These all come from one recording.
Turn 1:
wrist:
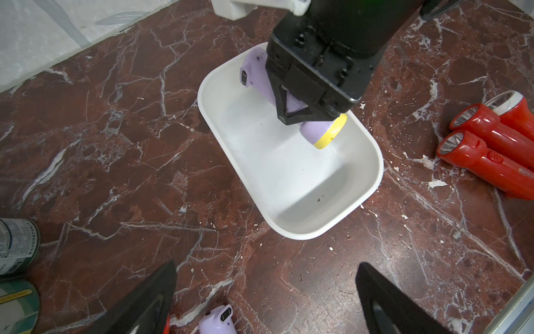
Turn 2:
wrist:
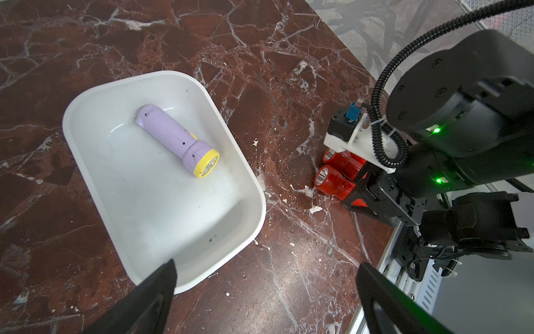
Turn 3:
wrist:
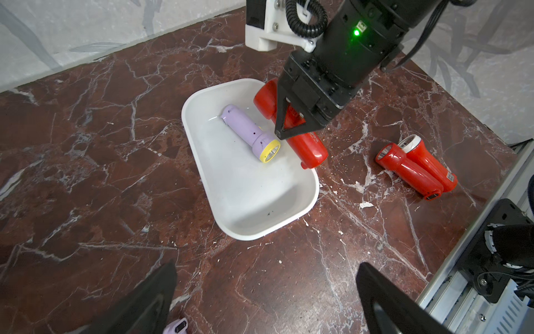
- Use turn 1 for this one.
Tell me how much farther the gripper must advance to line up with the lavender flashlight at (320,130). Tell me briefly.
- Looks like 12.7 centimetres.
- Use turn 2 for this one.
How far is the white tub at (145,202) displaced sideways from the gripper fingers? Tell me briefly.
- About 16.7 centimetres to the left.
